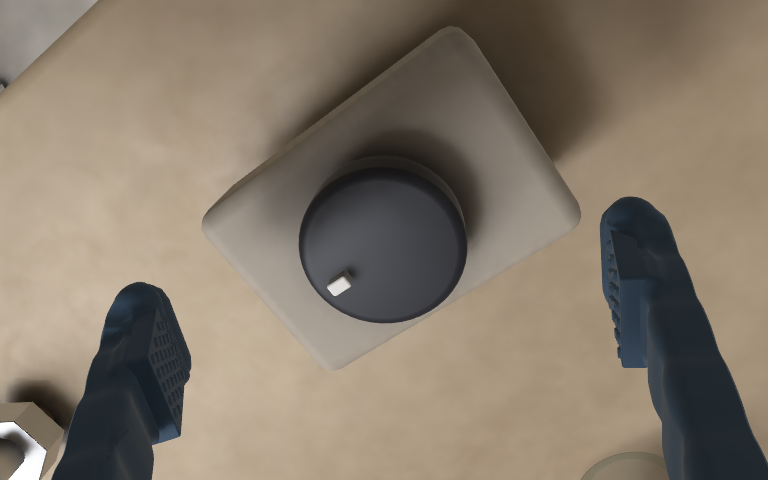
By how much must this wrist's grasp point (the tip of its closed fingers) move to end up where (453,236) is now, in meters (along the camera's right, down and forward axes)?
(0.023, -0.015, 0.025)

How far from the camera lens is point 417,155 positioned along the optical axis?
21.6 cm

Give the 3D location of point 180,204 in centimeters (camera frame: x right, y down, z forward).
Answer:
(-10.8, -1.9, 31.1)

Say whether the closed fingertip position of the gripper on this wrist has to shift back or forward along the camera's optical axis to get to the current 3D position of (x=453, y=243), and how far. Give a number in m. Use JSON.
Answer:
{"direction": "forward", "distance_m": 0.026}

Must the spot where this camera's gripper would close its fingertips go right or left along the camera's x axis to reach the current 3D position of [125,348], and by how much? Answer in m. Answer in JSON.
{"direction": "left", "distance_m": 0.064}

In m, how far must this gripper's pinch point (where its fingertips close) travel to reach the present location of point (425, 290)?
0.036

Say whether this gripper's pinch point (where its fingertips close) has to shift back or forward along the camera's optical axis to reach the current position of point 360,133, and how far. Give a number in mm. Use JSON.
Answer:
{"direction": "forward", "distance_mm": 38}

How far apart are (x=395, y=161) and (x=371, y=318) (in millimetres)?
58

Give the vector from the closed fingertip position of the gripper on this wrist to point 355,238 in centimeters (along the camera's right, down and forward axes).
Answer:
(-1.0, -1.5, 2.7)

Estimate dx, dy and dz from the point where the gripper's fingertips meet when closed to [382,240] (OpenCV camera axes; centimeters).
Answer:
(-0.1, -1.4, 2.7)

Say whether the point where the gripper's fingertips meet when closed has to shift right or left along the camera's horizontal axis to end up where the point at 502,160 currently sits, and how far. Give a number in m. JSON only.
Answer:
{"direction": "right", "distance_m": 0.043}

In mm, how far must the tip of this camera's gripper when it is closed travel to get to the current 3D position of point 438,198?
39

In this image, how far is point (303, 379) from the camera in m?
0.349

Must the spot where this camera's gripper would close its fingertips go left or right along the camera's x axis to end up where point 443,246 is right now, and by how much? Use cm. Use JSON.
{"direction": "right", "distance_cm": 2.0}

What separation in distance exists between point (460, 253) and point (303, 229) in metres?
0.055

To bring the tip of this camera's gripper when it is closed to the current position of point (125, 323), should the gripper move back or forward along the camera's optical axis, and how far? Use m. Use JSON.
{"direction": "back", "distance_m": 0.018}

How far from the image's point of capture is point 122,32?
0.915ft

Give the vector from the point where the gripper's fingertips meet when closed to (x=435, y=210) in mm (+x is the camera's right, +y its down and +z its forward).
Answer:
(17, -24, 22)

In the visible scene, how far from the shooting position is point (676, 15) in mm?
261

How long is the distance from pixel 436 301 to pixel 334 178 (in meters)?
0.057
